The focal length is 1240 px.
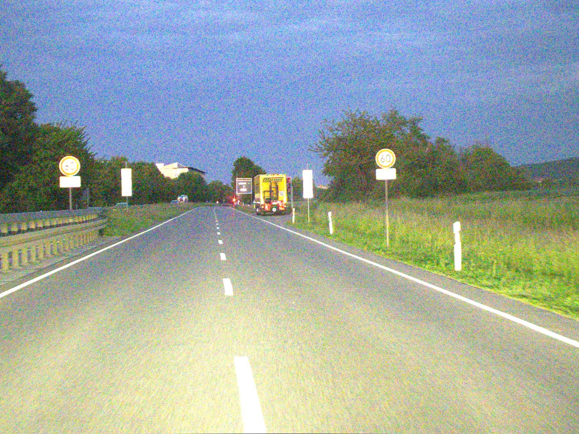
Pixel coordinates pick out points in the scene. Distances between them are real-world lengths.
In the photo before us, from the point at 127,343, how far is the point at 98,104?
1003 inches

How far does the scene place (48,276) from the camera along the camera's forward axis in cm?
2370

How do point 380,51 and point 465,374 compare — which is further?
point 380,51

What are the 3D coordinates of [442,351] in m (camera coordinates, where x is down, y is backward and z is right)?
(1.34, -12.44, 1.53)

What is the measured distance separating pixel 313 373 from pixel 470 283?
38.8 feet

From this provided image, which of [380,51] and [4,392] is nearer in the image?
[4,392]

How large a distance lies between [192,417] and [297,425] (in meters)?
0.75

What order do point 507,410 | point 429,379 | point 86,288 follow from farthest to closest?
1. point 86,288
2. point 429,379
3. point 507,410

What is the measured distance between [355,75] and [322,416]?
29975 millimetres

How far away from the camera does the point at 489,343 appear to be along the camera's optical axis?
1325 cm

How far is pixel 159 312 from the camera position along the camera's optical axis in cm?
1652

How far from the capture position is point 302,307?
1747cm

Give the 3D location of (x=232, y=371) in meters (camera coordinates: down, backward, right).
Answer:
(1.36, -10.97, -0.50)

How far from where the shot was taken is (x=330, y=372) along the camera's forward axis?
10.9 metres

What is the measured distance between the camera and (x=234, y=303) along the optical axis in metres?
18.0

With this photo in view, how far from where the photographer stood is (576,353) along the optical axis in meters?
12.4

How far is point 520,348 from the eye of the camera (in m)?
12.8

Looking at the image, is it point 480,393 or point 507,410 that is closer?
point 507,410

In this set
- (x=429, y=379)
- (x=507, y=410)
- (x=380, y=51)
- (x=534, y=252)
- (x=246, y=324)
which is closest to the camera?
(x=507, y=410)

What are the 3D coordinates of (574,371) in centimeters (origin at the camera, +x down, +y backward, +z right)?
(137, -1110, 254)

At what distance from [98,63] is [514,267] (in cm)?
1738

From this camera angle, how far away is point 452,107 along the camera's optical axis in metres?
37.9

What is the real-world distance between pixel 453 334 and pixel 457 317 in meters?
2.04
